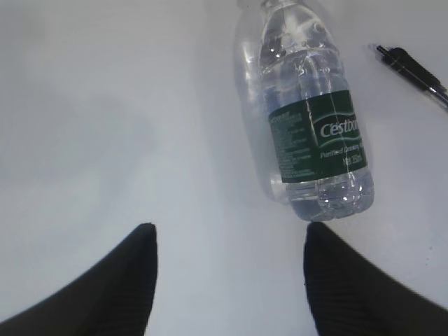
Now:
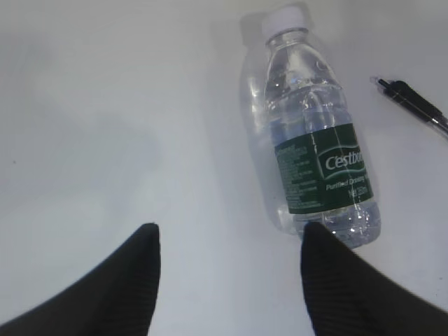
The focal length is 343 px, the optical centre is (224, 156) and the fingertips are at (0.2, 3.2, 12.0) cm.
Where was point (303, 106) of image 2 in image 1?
[299, 72]
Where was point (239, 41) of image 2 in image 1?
[233, 4]
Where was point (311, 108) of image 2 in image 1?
[307, 73]
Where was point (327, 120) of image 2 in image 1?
[323, 86]
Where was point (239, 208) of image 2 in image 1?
[231, 178]
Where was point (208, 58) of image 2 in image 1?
[201, 21]
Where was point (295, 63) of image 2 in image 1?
[291, 25]
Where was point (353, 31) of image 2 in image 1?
out of view
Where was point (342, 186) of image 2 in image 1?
[337, 154]
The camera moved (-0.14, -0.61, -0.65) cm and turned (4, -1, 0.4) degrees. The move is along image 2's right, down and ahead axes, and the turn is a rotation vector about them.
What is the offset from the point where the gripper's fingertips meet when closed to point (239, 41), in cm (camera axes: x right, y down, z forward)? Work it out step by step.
Same point in image 1: (233, 4)
Lens distortion: small
Without the rotation = (233, 4) rotated by (-4, 1, -0.4) degrees = (238, 32)
Shift in y = 32 - 41 = -9 px, too small to triangulate
Depth: about 29.5 cm
Right of the camera = (x - centre x) * depth / focal length = (239 - 224) * 29.5 / 343 = 1.3 cm
Down from the camera = (y - centre y) * depth / focal length = (41 - 156) * 29.5 / 343 = -9.9 cm
From the fingertips = (right, down, depth) - fingertips = (1.3, -9.9, 29.5) - (0.2, 3.2, 12.0) = (1.1, -13.1, 17.5) cm
Between the fingers? no
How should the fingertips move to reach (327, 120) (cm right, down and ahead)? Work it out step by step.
Same point in image 1: (323, 86)
Lens distortion: small
Without the rotation = (323, 86) rotated by (-4, 1, -0.4) degrees = (328, 110)
Shift in y = 110 - 120 = -10 px
Pixels from centre = 110 - 156 = -46 px
Depth = (focal length * move down - pixels from centre * move ahead) / shift = (343 * (-0.61) - (-46) * (-0.65)) / (-10) = (-209.23 - 29.9) / (-10) = -239.13 / (-10) = 23.9 cm
Right of the camera = (x - centre x) * depth / focal length = (327 - 224) * 23.9 / 343 = 7.2 cm
Down from the camera = (y - centre y) * depth / focal length = (120 - 156) * 23.9 / 343 = -2.5 cm
From the fingertips = (right, down, depth) - fingertips = (7.2, -2.5, 23.9) - (0.2, 3.2, 12.0) = (7.0, -5.7, 11.9) cm
Between the fingers? no
